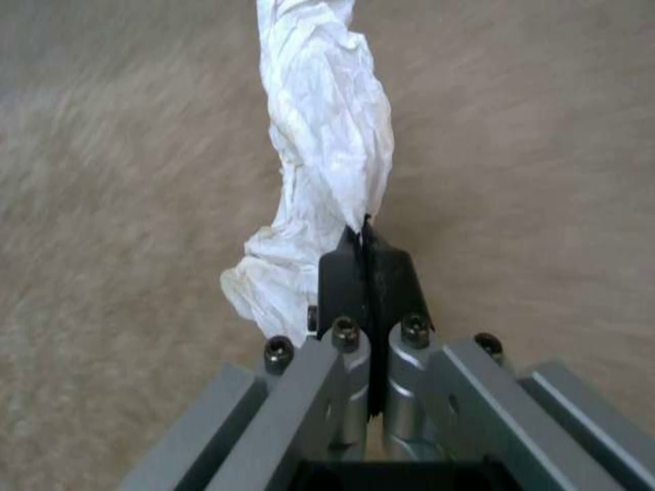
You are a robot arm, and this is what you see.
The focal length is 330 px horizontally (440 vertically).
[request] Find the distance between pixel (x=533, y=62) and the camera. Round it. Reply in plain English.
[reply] Pixel (x=533, y=62) sits about 20 centimetres away.
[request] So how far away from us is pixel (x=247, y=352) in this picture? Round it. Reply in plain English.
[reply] The camera is 15 centimetres from pixel (x=247, y=352).
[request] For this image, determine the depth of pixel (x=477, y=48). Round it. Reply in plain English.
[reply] Its depth is about 21 centimetres.
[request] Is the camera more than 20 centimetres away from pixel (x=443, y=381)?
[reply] no
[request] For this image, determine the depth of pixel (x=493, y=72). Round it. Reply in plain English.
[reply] Looks like 20 centimetres.
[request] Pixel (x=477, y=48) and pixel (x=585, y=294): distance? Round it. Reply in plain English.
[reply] That's roughly 13 centimetres.
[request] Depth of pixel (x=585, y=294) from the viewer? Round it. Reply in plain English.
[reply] Pixel (x=585, y=294) sits about 15 centimetres away.
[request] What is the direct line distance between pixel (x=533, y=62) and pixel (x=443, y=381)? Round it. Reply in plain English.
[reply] Best guess: 19 centimetres.
